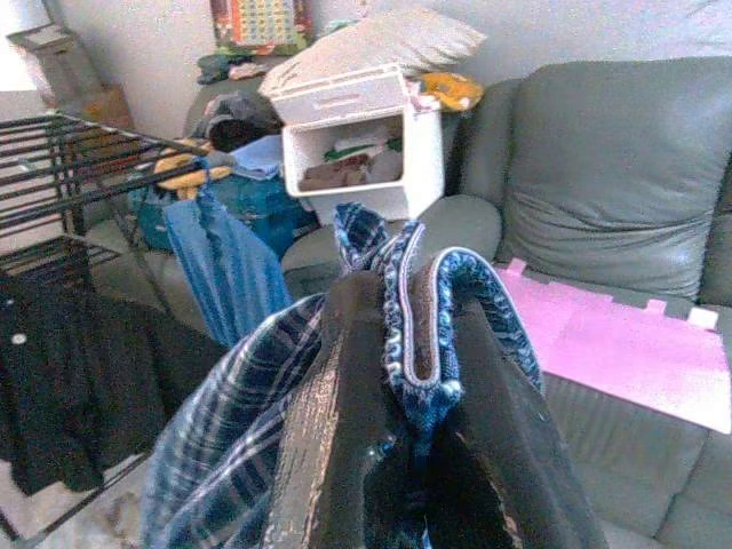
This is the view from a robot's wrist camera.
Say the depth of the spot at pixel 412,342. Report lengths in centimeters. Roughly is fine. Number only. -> 7
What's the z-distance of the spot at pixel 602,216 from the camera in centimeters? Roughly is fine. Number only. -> 112
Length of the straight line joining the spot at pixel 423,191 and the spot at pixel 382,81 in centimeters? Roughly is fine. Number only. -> 30
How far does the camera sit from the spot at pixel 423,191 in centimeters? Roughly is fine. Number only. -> 119
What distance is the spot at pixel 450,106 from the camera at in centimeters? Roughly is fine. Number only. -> 127
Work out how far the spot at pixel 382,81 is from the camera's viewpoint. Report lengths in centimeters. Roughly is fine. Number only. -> 102
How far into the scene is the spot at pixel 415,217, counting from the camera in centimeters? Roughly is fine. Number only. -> 115
